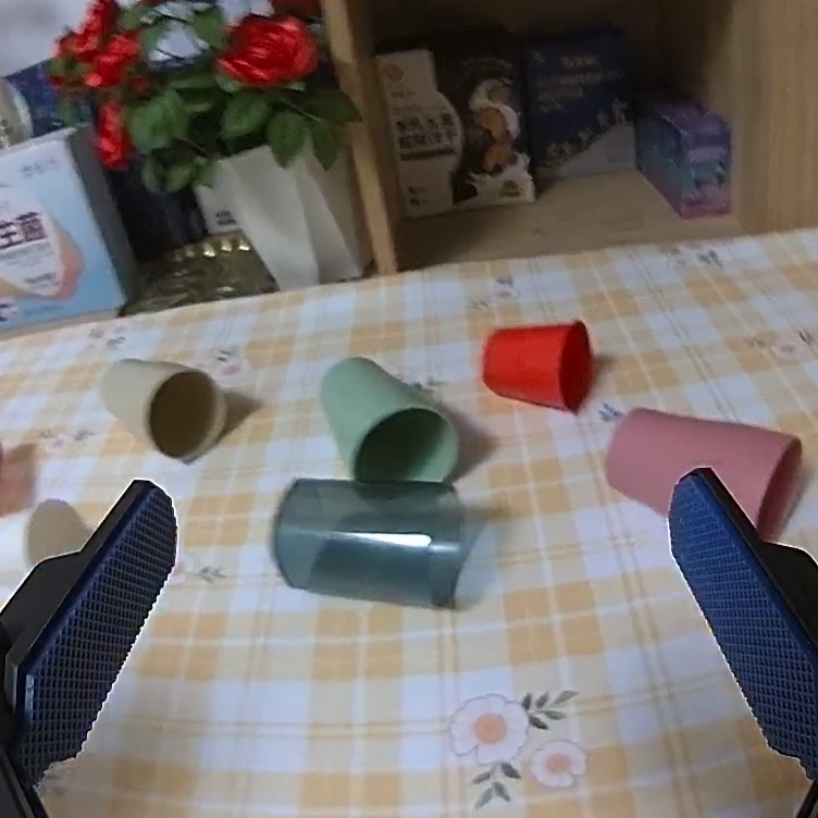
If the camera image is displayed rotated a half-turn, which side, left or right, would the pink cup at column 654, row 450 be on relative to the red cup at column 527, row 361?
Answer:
left
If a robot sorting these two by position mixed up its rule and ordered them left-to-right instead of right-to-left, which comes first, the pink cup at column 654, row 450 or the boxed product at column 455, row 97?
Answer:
the boxed product
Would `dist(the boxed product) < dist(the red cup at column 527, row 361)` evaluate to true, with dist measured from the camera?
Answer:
no
